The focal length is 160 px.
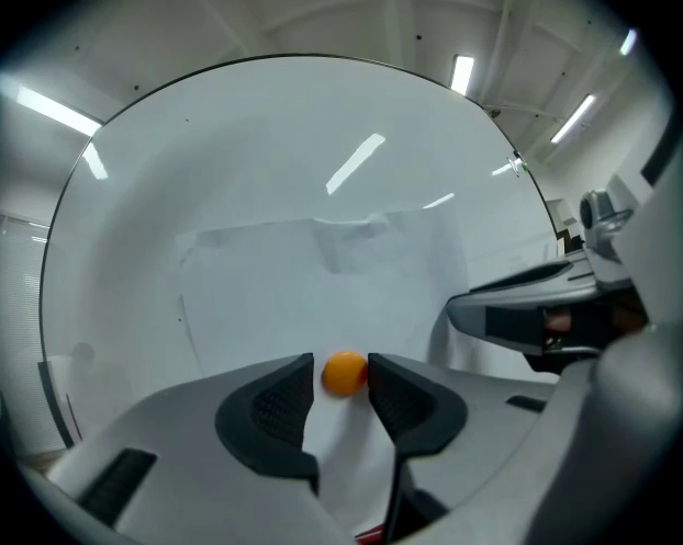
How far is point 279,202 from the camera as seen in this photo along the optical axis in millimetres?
122

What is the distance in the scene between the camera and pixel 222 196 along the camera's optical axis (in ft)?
0.374

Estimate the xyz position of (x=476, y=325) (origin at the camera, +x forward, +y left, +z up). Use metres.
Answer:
(0.090, -0.089, -0.035)

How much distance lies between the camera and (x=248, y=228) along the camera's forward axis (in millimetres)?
113

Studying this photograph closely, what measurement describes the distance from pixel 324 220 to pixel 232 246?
0.237 ft

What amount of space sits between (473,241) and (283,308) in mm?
200

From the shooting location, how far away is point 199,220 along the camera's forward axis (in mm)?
107

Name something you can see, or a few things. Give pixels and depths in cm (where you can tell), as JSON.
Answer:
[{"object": "small orange magnet", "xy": [345, 372], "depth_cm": 10.2}, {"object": "ceiling strip lights", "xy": [461, 72]}]

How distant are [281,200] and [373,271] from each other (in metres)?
0.092

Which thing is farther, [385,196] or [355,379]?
[385,196]

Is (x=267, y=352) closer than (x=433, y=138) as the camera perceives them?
Yes

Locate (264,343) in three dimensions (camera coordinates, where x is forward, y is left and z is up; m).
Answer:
(0.101, 0.052, -0.048)

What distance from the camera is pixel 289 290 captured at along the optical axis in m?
0.110

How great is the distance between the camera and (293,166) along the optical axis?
5.14 inches

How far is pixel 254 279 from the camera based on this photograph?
0.108 meters

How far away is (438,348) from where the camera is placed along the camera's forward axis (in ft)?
0.399

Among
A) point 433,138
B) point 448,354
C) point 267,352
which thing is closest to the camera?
point 267,352

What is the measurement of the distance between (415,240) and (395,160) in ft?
0.311
